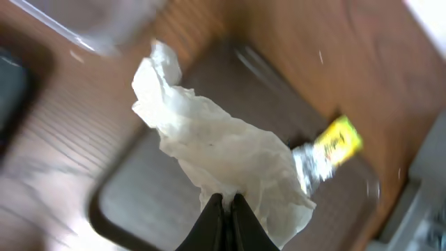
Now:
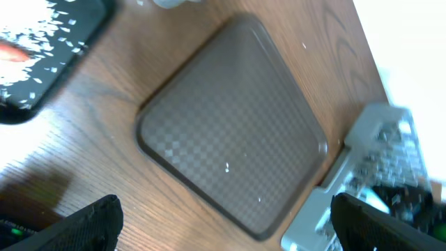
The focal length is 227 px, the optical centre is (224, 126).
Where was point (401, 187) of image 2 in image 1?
out of view
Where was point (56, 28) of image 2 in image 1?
out of view
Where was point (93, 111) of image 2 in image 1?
[38, 194]
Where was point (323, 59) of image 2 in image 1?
[354, 69]
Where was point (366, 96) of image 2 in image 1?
[436, 104]
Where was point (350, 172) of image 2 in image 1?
[423, 222]
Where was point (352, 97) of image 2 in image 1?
[413, 109]
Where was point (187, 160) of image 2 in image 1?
[170, 233]
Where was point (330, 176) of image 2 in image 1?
[392, 225]
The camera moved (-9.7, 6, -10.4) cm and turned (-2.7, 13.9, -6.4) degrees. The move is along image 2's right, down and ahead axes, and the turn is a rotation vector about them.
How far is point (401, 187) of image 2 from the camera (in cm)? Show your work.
In image 1: out of view, so can't triangulate
Depth ≈ 39.8 cm
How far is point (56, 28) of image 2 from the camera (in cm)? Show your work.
In image 1: out of view, so can't triangulate
Depth ≈ 26.4 cm
